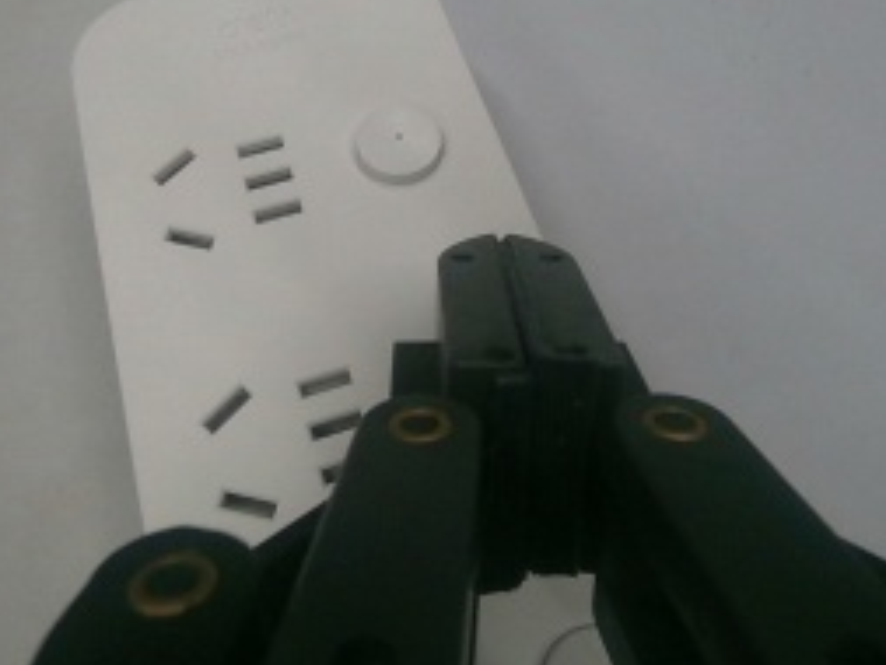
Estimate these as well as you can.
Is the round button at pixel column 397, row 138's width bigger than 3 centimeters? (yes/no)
No
